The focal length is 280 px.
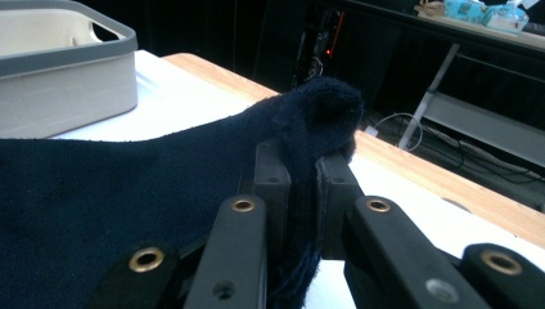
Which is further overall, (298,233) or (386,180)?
(386,180)

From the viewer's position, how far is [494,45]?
76.1cm

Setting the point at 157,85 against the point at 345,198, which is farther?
the point at 157,85

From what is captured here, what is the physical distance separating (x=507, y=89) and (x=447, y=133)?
22.31 inches

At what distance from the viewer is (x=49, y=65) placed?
25.1cm

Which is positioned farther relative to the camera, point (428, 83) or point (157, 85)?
point (428, 83)

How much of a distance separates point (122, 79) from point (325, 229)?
1.040 feet

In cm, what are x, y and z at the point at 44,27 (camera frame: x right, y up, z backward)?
(-31.1, 17.3, -37.9)

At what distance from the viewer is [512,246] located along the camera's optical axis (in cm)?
26.4

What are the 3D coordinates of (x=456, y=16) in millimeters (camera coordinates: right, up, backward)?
(633, 473, -949)

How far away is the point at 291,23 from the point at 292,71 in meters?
0.247

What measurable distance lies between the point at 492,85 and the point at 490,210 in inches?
50.26

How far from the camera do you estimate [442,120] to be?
1.428 m

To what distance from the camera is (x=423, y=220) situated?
273 millimetres

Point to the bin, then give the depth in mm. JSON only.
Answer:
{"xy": [71, 77], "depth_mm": 273}

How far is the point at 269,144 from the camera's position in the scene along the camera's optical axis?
111mm

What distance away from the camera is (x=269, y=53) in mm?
1450

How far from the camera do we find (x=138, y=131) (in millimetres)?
319
